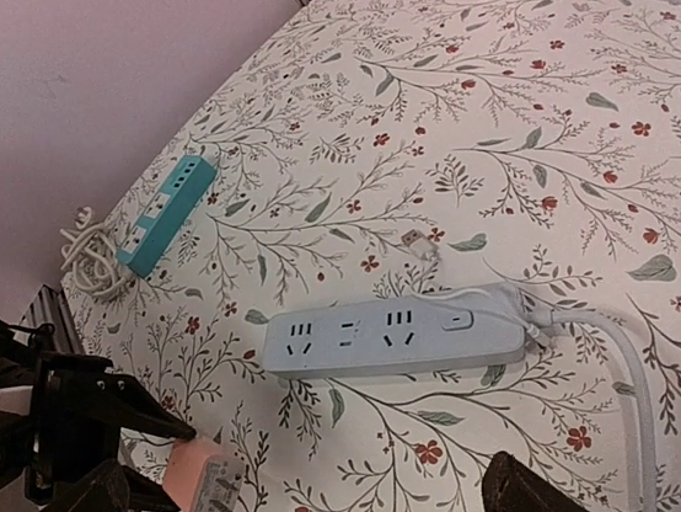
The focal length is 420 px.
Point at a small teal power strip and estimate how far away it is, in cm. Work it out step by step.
Pixel: (180, 195)
Endpoints: (129, 268), (203, 159)
Apparent size = √((203 − 129)² + (268 − 159)²) = 132 px
True size ≈ 15.6 cm
Distance from the camera = focal length × true size ÷ apparent size = 420 × 15.6 ÷ 132 = 49.6 cm
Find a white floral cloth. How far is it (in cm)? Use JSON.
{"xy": [508, 121], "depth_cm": 31.1}
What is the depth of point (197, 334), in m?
0.38
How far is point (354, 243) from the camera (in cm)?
33.4
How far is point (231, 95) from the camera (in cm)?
61.3
